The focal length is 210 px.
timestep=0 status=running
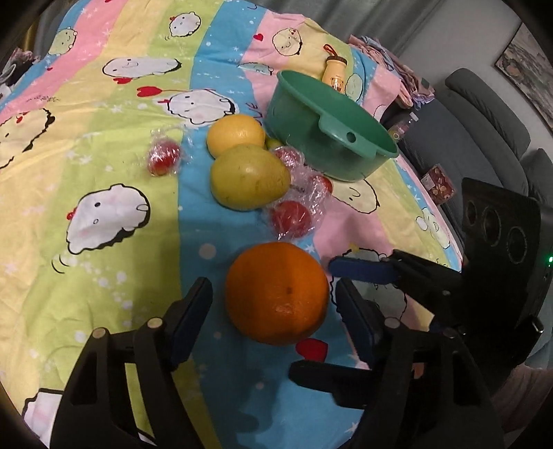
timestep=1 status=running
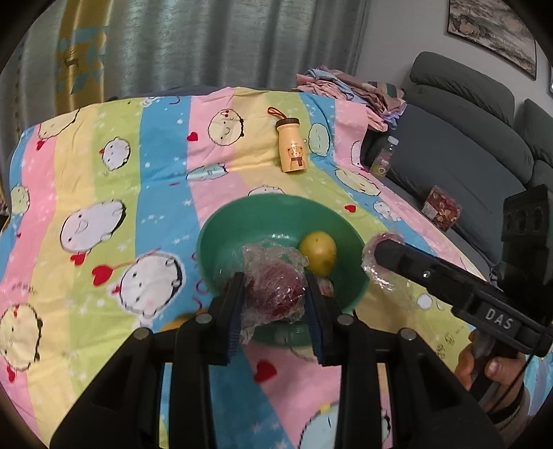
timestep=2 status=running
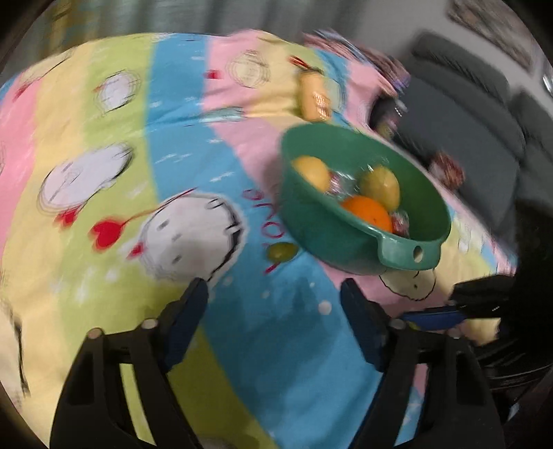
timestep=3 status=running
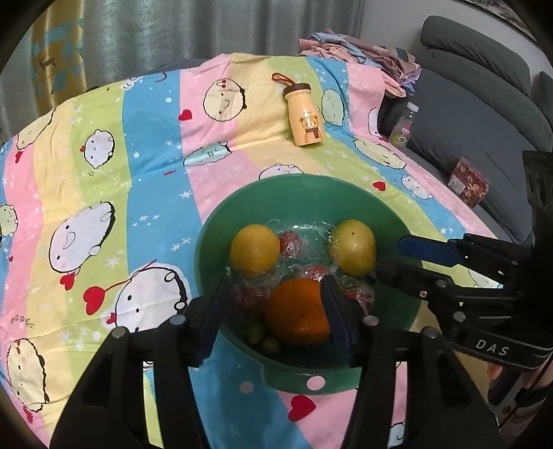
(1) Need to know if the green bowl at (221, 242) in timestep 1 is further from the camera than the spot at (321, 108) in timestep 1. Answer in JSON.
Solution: {"estimate": false}
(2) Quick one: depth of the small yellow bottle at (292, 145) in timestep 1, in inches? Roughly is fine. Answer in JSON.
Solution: {"estimate_in": 20}
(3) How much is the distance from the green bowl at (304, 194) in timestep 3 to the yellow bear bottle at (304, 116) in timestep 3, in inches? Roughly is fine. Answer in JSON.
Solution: {"estimate_in": 10}
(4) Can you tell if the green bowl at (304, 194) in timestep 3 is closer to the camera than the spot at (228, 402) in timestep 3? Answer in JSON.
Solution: {"estimate": false}
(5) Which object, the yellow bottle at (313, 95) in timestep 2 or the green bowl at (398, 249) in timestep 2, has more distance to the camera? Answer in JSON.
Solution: {"estimate": "yellow bottle"}
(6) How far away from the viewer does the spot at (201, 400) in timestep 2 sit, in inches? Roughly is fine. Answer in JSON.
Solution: {"estimate_in": 4}
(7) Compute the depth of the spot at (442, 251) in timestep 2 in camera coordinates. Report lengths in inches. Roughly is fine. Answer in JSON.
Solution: {"estimate_in": 10}
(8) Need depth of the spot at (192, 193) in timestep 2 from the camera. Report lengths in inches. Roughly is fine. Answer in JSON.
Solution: {"estimate_in": 9}
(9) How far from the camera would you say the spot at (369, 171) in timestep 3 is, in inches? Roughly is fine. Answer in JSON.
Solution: {"estimate_in": 16}
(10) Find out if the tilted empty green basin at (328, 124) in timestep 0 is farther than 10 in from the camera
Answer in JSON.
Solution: {"estimate": false}
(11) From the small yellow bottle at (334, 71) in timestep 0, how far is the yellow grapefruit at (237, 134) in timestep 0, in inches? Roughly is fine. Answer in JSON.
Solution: {"estimate_in": 20}
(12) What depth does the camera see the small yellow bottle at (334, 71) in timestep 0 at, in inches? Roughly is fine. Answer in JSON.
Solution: {"estimate_in": 18}
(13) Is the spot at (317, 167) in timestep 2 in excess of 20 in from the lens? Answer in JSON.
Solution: {"estimate": false}
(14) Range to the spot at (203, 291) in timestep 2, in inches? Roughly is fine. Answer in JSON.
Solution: {"estimate_in": 4}
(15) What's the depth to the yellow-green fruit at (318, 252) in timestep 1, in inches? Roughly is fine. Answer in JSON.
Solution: {"estimate_in": 11}
